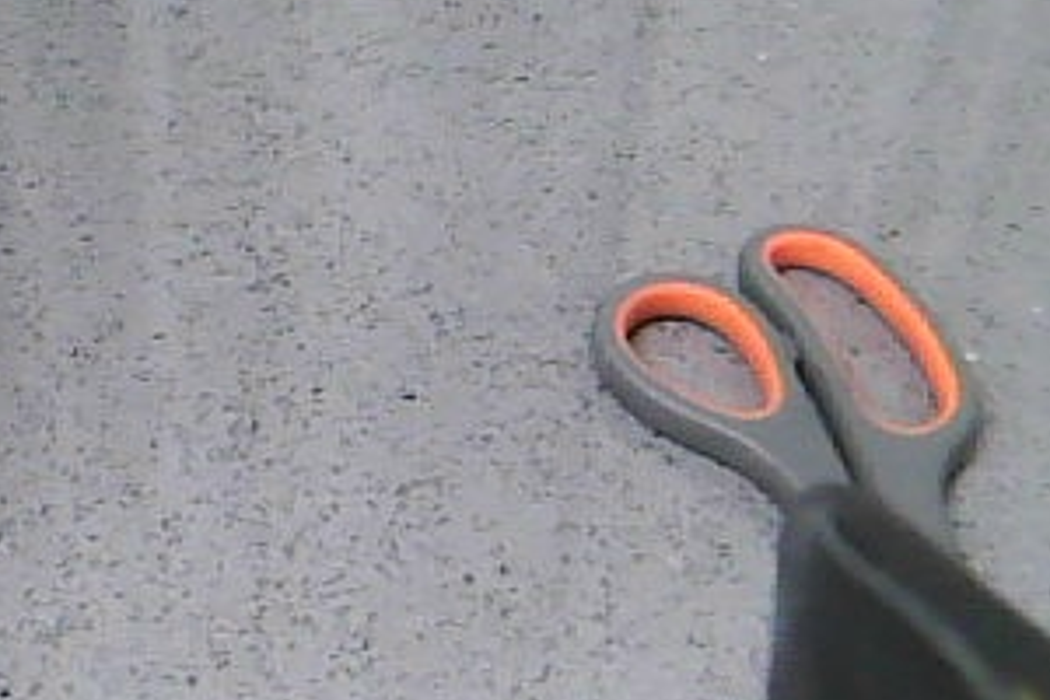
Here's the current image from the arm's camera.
Input: Give me the width of the scissors located at x=810, y=432, please. [centimetres]
Output: My estimate is 8.3 cm.
Input: Report the depth value at the scissors located at x=810, y=432. [centimetres]
Output: I'd say 36.4 cm.
